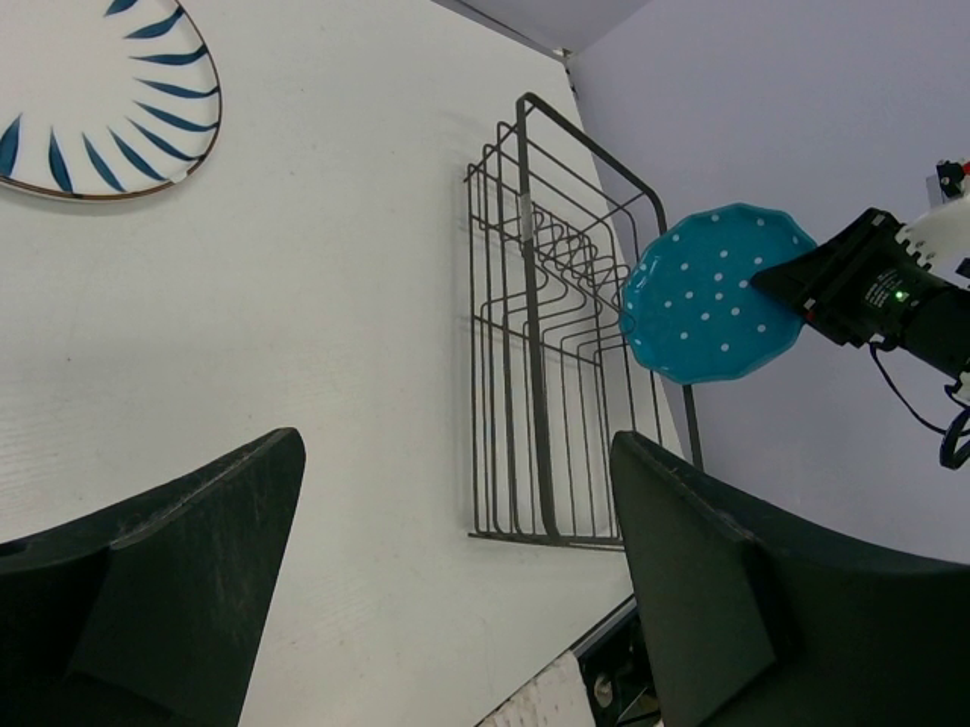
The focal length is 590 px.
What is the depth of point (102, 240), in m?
0.35
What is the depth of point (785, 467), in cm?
79.1
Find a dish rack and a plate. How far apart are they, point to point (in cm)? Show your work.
Dish rack: at (556, 377), depth: about 63.9 cm
Plate: at (699, 326), depth: about 57.0 cm
Difference across the image: about 13.8 cm
Depth difference = 63.9 - 57.0 = 6.9 cm
Distance = sqrt(difference across the image^2 + depth difference^2) = sqrt(13.8^2 + 6.9^2) = 15.4 cm
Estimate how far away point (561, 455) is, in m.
0.61
